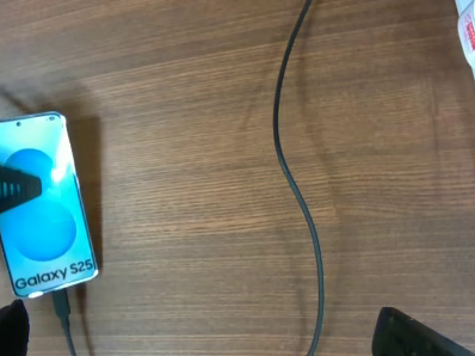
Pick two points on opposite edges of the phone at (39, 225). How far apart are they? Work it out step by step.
Real size ≈ 14.1 cm
Endpoints: (16, 118), (54, 289)
Apparent size = √((54 - 16)² + (289 - 118)²) = 175 px
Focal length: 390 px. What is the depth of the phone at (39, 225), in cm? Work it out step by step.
Depth = focal length · real size / apparent size = 390 · 14.1 / 175 = 31.4 cm
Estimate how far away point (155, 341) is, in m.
0.33
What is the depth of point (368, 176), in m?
0.30
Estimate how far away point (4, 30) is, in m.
0.38
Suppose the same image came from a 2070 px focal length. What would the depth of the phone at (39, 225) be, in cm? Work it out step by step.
Depth = focal length · real size / apparent size = 2070 · 14.1 / 175 = 166.8 cm
